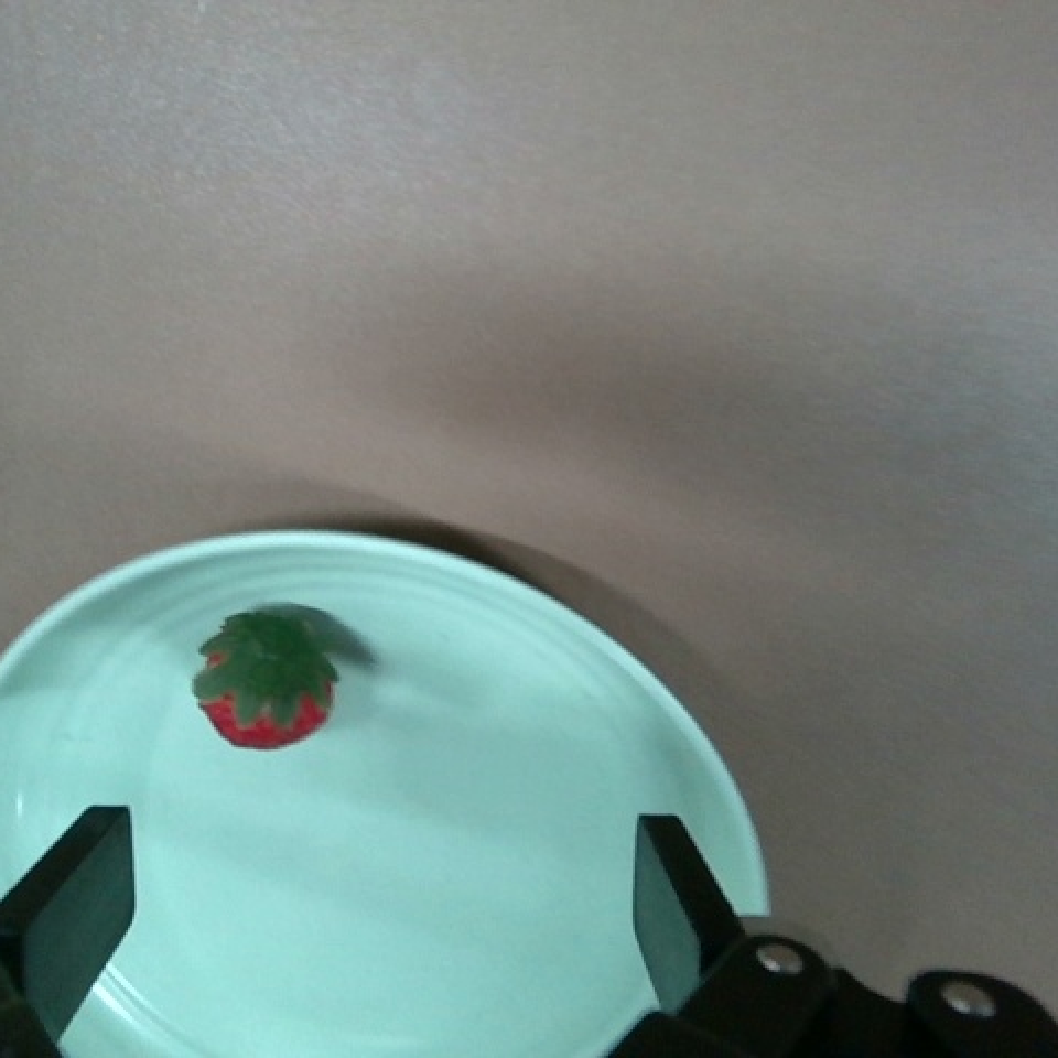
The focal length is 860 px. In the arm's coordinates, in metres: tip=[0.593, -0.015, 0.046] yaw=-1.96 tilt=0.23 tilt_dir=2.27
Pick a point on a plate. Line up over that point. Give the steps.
Plate: pixel (655, 704)
Spot straight below the gripper: (417, 734)
Gap right in the image ≈ 0.053 m
Gap up in the image ≈ 0.022 m
Image right, in the arm's axes = (cos(yaw), sin(yaw)) = (cos(-1.96), sin(-1.96)) = (-0.379, -0.925)
Image up, in the arm's axes = (-sin(yaw), cos(yaw)) = (0.925, -0.379)
Move = gap right × image right + gap up × image up = 0.053 × (-0.379, -0.925) + 0.022 × (0.925, -0.379) = (0.000, -0.057) m
Goal = tip + move = (0.593, -0.015) + (0.000, -0.057) = (0.593, -0.072) m
Length of the move = √(0.000² + (-0.057)²) = 0.057 m
Lined up to begin with (within 0.02 m)? 0.057 ≥ 0.02, so no
